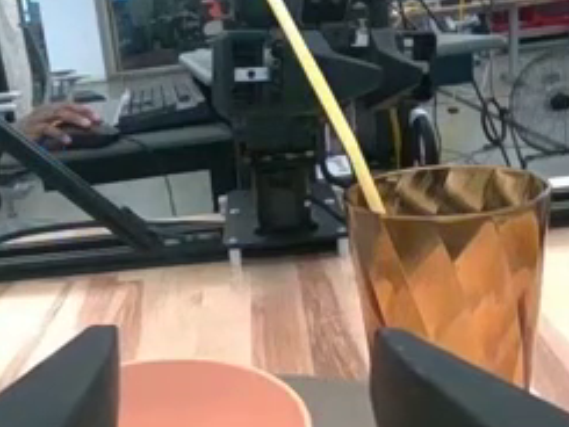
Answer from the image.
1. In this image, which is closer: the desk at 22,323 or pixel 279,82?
Pixel 279,82.
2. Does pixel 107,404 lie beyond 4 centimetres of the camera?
Yes.
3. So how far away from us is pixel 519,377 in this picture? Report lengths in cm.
Approx. 36.9 centimetres.
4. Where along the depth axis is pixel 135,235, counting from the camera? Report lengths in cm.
Approx. 75.5 centimetres.
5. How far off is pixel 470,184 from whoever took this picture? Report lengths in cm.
Approx. 39.5 centimetres.
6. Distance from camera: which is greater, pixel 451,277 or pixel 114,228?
Pixel 114,228.
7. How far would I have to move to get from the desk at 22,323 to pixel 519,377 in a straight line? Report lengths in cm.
Approx. 43.3 centimetres.
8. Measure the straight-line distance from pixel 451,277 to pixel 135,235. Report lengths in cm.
Approx. 47.3 centimetres.
